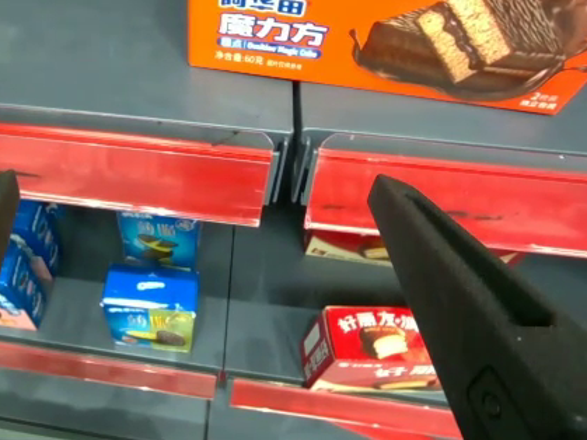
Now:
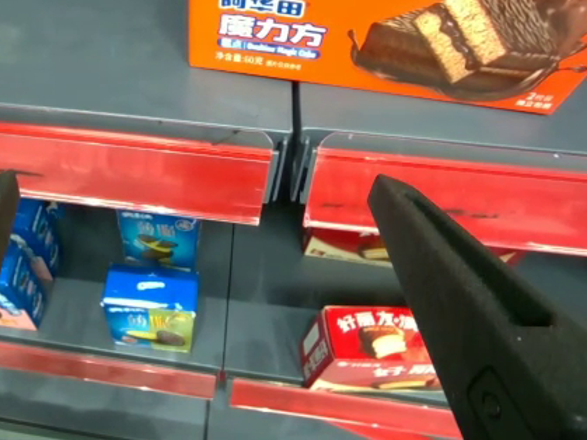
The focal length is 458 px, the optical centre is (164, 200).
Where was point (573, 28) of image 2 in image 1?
[579, 27]
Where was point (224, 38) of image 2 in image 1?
[224, 37]
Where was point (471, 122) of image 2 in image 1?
[474, 123]
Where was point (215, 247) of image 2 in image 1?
[215, 247]
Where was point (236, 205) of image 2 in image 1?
[236, 206]
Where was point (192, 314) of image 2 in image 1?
[192, 314]
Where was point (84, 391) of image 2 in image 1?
[85, 391]
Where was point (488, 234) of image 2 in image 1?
[489, 236]
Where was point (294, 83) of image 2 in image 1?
[295, 83]
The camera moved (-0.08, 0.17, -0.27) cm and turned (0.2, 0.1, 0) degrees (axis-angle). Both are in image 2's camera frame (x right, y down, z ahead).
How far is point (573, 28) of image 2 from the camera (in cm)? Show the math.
Match in image 1: (579, 27)
Lens distortion: too large to triangulate
Depth ≈ 18.7 cm
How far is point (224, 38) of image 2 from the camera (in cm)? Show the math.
Match in image 1: (224, 37)
Lens distortion: small
With the camera's turn undone = (224, 37) rotated by (-0.2, -0.1, 0) degrees = (223, 39)
Parallax in x = 223 − 224 = -1 px, too small to triangulate
Depth ≈ 22.8 cm
